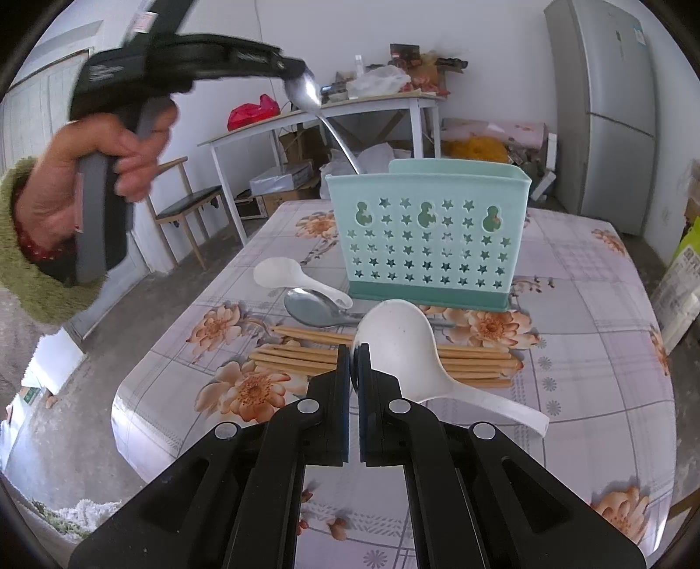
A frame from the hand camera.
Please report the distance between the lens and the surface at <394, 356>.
0.147 m

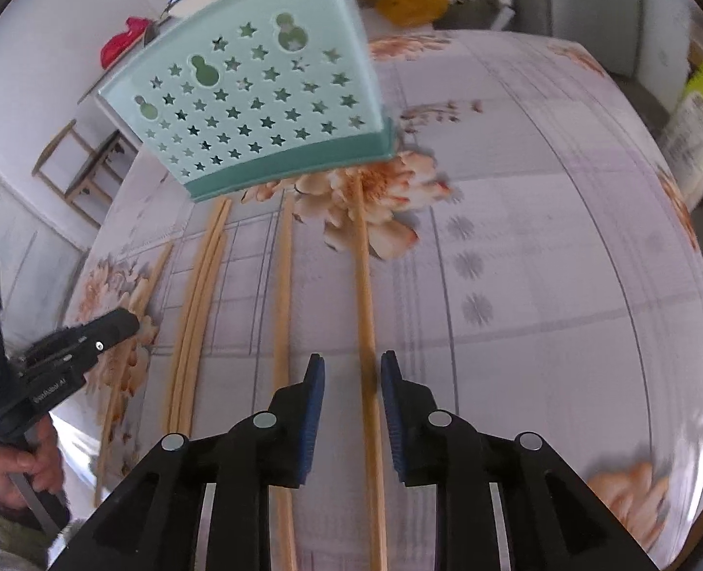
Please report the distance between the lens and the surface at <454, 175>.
0.177 m

